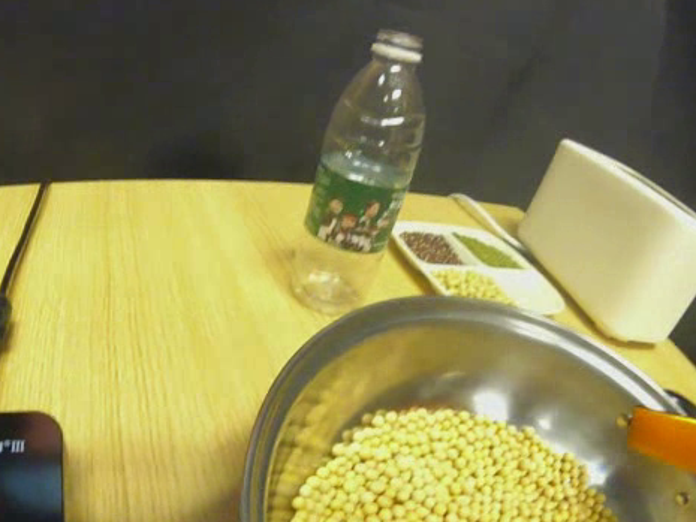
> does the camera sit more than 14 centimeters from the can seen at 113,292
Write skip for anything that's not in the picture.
skip
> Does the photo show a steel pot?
yes
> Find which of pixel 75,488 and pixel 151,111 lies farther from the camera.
I'd go with pixel 151,111.
